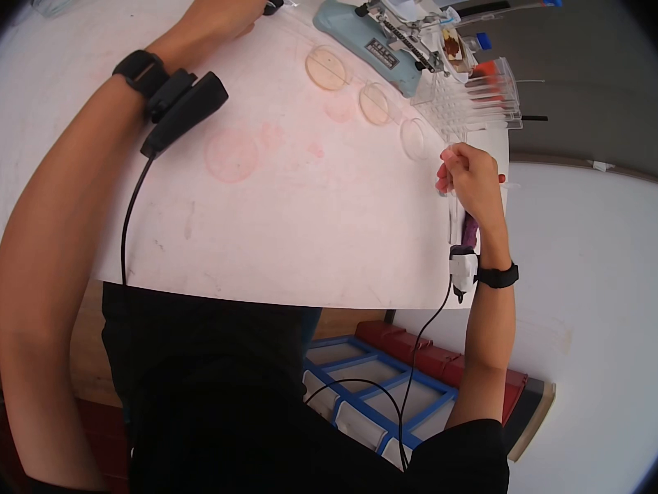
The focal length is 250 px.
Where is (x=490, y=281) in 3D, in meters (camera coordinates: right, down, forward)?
(0.213, 0.044, 0.283)

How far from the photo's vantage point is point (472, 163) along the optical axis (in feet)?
0.880

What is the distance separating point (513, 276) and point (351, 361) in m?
1.011

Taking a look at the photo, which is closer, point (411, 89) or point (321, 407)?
point (411, 89)

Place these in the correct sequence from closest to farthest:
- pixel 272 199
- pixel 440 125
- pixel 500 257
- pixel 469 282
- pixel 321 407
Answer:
pixel 272 199
pixel 500 257
pixel 469 282
pixel 440 125
pixel 321 407

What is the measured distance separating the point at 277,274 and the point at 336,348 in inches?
43.80

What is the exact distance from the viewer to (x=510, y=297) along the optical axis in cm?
28.0

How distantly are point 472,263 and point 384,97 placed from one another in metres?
0.259

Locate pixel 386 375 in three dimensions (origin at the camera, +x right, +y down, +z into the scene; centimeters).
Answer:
(26.4, 58.2, 102.4)

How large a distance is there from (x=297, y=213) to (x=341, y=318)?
124.8 cm

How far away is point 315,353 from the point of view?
1.165 metres

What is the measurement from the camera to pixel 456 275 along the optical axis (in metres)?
0.323

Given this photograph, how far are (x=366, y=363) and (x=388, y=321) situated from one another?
0.603m

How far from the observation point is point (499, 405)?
229mm

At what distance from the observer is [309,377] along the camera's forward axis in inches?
37.26

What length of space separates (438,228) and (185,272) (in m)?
0.417

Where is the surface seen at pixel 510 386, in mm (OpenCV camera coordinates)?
(763, 574, 733)

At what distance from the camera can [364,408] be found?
75.0cm

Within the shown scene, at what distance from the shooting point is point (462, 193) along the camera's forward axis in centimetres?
27.6

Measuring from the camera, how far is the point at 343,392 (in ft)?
2.742

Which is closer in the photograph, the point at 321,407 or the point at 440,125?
the point at 440,125

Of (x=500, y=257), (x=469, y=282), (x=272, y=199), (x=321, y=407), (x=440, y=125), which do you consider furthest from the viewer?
(x=321, y=407)
